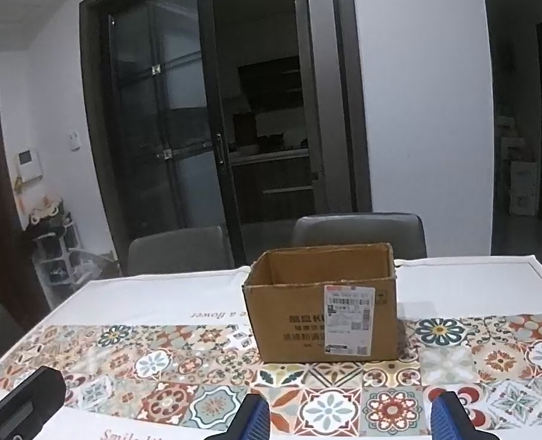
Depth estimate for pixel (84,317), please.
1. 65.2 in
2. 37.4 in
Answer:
2.
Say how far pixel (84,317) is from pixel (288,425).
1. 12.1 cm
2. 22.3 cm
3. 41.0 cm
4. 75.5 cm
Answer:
4.
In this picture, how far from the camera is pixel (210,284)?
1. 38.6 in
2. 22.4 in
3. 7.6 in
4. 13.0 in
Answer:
1.
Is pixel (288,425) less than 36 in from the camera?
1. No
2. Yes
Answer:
2.
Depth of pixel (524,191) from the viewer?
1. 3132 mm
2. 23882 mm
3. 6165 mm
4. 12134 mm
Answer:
1.
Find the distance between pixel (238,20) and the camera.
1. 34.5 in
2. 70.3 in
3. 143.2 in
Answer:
3.
